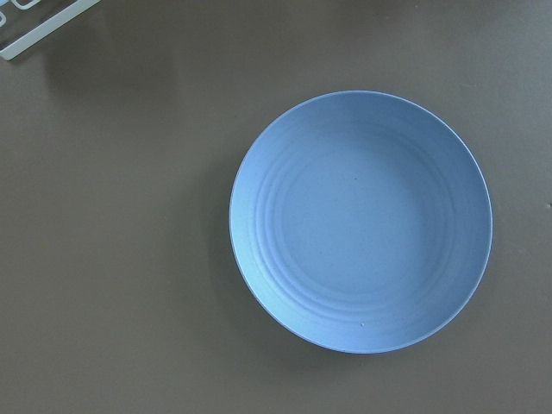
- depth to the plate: 369 mm.
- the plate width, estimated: 230 mm.
